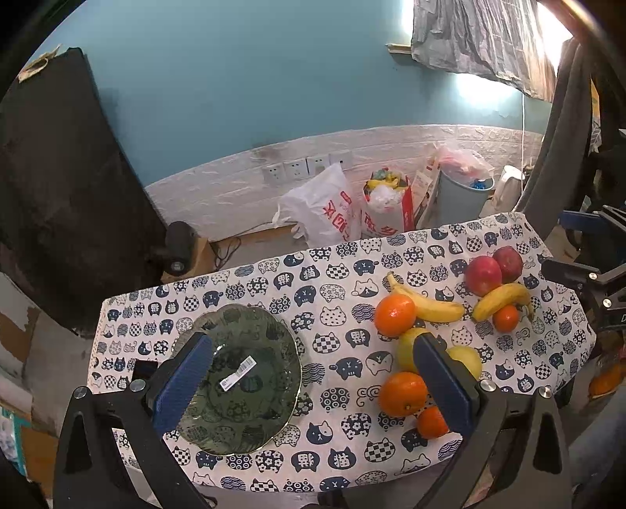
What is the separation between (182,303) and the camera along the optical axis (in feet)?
1.49

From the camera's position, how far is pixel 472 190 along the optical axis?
692mm

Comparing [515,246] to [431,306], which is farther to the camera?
[515,246]

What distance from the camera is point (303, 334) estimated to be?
365mm

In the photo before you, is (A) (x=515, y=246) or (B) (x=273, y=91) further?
(B) (x=273, y=91)

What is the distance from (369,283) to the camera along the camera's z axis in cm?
41.8

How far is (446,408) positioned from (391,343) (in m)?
0.29

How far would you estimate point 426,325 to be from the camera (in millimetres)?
359

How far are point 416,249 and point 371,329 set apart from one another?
18.6cm

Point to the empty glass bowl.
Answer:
[239, 380]

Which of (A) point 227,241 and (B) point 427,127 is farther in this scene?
(A) point 227,241

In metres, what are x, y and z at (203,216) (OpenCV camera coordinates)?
(-0.466, -0.206, 0.952)

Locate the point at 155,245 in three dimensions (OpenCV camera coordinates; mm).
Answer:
(-648, -78, 849)

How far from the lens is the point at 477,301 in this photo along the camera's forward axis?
367 millimetres

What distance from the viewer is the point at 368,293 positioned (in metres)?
0.41

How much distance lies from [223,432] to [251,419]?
53 mm

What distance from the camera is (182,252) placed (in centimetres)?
83.6

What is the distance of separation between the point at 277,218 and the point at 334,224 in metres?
0.20
